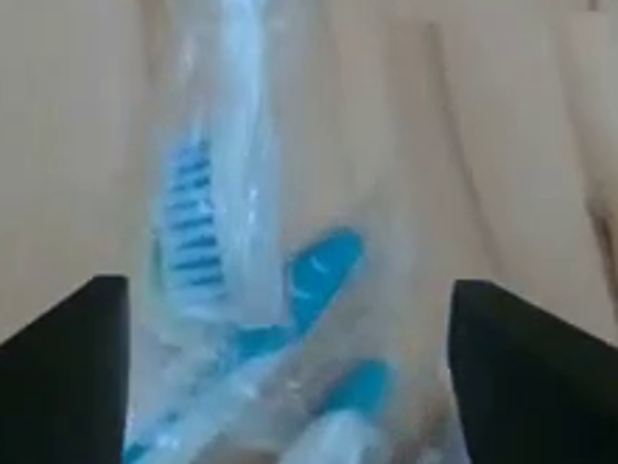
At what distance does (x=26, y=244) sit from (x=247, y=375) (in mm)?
43

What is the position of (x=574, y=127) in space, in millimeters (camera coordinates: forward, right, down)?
(171, 48, -19)

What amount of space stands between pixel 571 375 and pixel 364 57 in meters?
0.094

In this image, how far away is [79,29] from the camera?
154 mm

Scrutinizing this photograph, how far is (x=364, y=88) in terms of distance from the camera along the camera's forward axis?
16.4cm

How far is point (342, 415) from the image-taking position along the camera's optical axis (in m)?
0.152

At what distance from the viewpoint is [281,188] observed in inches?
6.23

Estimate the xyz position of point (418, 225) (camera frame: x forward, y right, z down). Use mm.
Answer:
(163, 18, -2)

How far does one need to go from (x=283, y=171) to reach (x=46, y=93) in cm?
4.4

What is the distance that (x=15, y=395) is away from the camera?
0.237ft

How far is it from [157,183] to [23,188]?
2.3 centimetres

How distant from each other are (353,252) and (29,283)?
0.179 feet

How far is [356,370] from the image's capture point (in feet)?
0.510

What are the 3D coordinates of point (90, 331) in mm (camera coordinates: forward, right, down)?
(87, -21, 10)

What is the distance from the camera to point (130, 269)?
15.1 centimetres

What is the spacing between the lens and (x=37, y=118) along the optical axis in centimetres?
15.1

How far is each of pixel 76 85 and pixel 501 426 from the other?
9.5cm

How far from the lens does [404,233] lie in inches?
6.38
